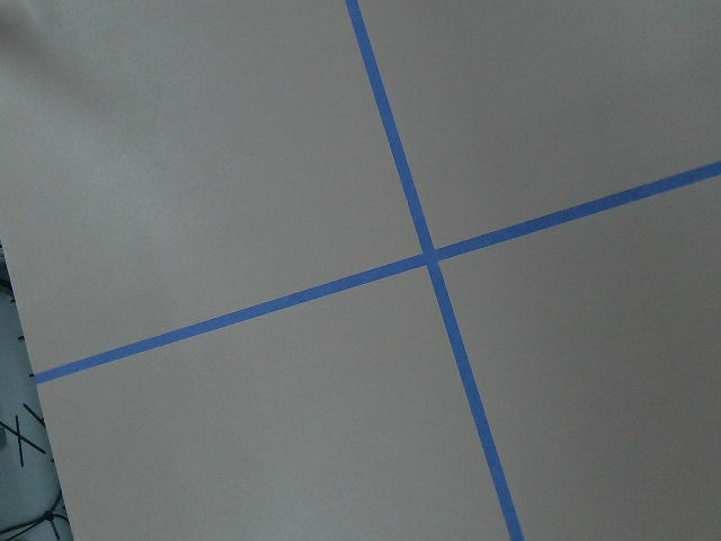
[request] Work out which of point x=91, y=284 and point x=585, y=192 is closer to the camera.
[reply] point x=585, y=192
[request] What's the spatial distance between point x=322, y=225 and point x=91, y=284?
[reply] 0.228 m
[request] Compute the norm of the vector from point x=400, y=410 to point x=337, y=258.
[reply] 0.138 m
